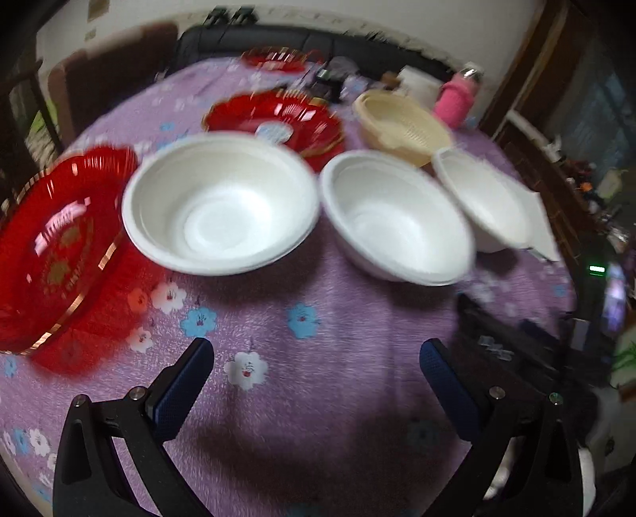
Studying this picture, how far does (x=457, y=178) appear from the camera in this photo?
0.811 feet

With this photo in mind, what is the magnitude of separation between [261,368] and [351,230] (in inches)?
3.43

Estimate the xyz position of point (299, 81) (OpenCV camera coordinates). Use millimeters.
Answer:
(-35, -387, 399)

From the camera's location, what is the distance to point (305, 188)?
0.14m

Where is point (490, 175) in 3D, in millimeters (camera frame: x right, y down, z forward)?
(225, -120, 241)

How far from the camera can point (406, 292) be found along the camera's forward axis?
0.17 metres

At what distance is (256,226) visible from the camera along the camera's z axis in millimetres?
168

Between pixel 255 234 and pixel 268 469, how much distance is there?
0.15m

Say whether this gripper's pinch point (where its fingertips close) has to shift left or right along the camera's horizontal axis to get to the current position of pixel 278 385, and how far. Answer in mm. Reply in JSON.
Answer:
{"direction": "left", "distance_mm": 21}

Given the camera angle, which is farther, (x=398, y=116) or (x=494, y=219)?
(x=398, y=116)

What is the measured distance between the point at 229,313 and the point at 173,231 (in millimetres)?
76

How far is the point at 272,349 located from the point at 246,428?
0.05m

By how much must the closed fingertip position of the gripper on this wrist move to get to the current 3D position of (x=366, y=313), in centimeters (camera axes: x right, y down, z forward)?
(3.2, -0.6, 2.4)

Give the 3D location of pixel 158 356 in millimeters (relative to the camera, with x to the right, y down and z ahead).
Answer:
(-90, 51, 112)

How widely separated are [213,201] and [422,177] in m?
0.18

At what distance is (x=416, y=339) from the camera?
15.3 cm

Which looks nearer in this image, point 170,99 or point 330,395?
point 330,395

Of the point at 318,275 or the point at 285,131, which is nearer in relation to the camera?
the point at 318,275

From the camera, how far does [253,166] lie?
6.43 inches

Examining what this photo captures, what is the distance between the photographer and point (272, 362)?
12.6cm

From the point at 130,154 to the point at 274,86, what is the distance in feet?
1.09

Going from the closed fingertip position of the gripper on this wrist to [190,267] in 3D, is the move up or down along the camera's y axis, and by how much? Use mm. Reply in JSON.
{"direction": "up", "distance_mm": 35}

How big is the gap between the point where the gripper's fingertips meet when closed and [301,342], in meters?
0.01

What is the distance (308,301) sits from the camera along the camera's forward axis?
5.95 inches

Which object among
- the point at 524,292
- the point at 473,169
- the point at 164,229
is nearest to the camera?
the point at 164,229

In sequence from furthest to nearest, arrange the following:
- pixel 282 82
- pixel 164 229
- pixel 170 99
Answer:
pixel 282 82 > pixel 170 99 > pixel 164 229

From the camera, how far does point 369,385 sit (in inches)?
5.08
